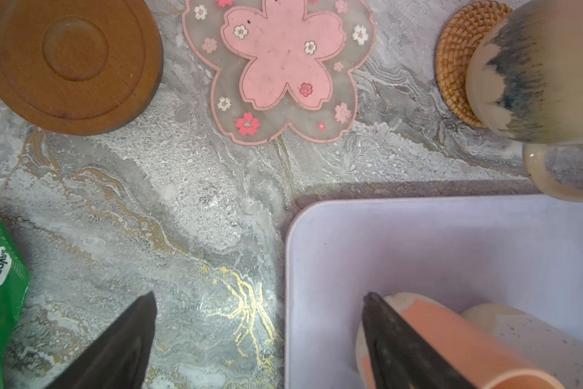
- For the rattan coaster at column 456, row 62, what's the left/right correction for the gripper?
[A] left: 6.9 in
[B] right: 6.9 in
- B
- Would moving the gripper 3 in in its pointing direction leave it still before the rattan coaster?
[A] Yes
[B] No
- A
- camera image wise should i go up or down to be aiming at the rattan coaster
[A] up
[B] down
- A
